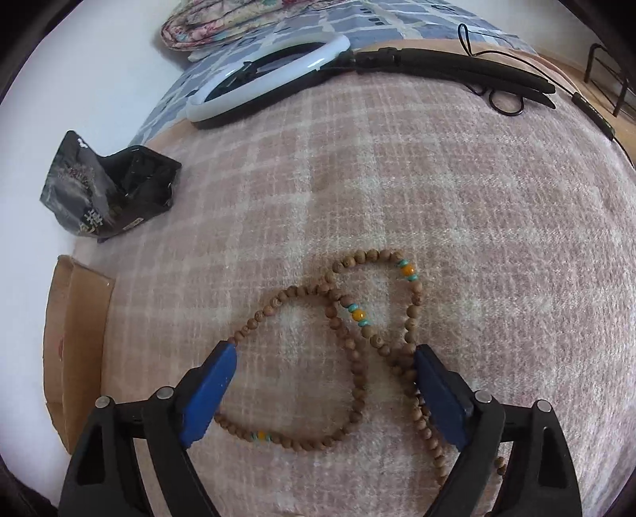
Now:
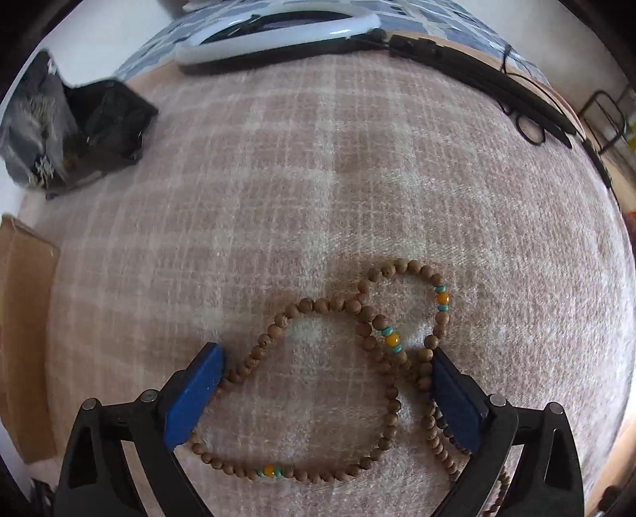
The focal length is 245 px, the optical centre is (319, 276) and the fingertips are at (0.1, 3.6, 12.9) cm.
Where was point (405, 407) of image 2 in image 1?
[377, 384]
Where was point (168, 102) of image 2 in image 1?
[187, 155]
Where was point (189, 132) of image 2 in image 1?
[205, 179]
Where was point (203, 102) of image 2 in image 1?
[213, 152]
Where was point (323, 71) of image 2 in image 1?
[302, 106]
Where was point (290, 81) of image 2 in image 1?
[276, 122]
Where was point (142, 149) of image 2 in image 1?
[173, 197]
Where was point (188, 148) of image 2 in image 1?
[205, 192]
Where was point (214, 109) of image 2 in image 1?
[221, 157]
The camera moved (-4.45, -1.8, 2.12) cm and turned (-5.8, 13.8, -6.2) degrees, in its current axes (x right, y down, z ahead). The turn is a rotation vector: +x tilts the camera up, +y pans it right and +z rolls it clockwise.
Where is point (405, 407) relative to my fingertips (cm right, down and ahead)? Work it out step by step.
Same point in image 1: (377, 384)
Lens distortion: too large to triangulate
Depth by eye ≈ 9.5 cm
Right of the camera ≈ 3.9 cm
Down from the camera ≈ 5.9 cm
Offset = (right, down, depth) − fingertips = (3.9, 5.9, 9.5) − (0.1, 3.6, 12.9) = (3.8, 2.3, -3.4) cm
Would the fingertips close on that exact spot? maybe
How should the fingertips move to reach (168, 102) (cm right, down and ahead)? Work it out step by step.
Same point in image 1: (187, 155)
Lens distortion: too large to triangulate
Depth by eye ≈ 16.0 cm
Right of the camera ≈ -14.9 cm
Down from the camera ≈ -17.2 cm
Offset = (right, down, depth) − fingertips = (-14.9, -17.2, 16.0) − (0.1, 3.6, 12.9) = (-15.0, -20.8, 3.1) cm
Would the fingertips close on that exact spot? no
